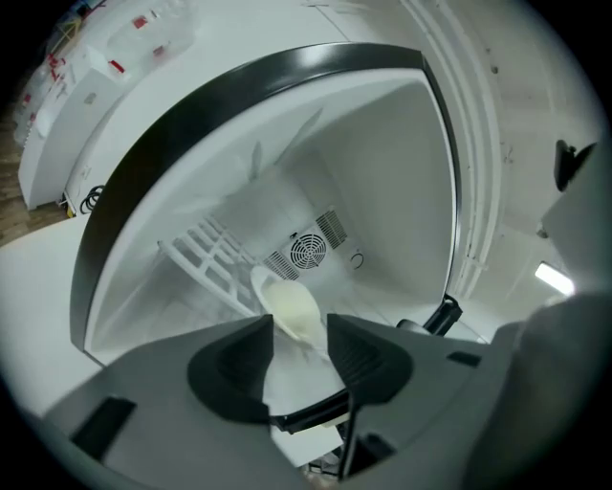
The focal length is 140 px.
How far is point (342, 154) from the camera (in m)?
0.203
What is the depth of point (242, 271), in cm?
16.5
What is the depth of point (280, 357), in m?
0.313
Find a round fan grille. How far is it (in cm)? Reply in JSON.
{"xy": [308, 254], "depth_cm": 29.9}
